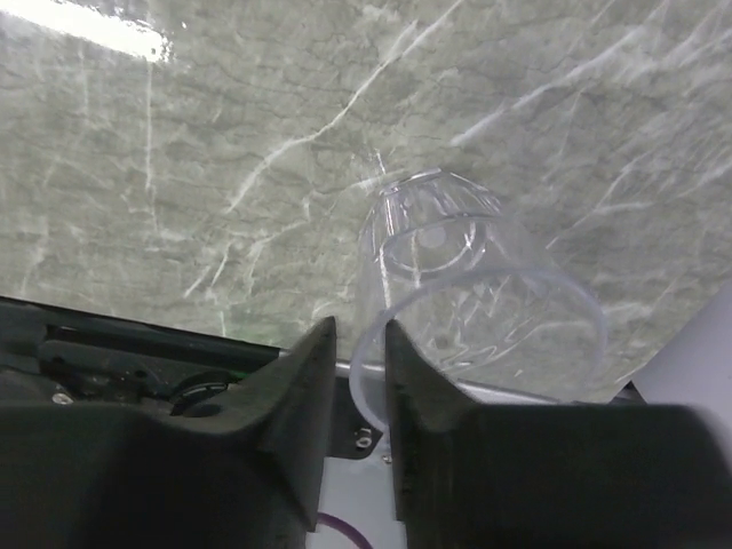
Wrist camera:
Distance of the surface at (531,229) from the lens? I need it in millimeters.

224 mm.

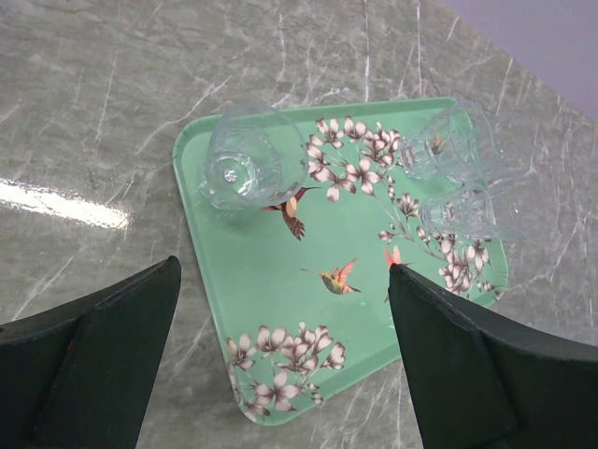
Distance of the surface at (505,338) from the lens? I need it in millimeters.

74 mm.

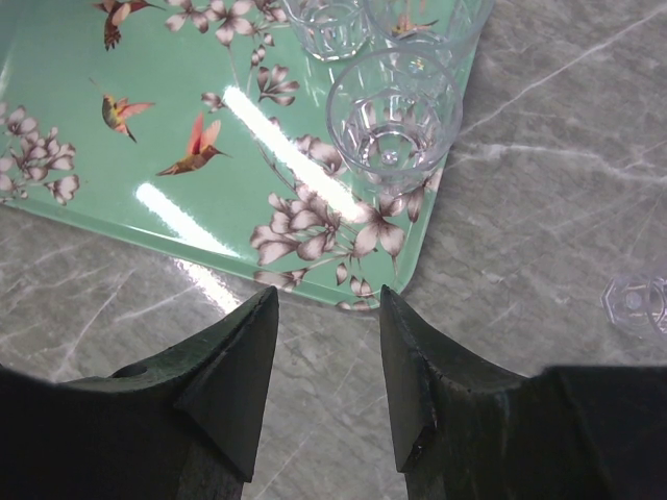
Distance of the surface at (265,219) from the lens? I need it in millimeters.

345 mm.

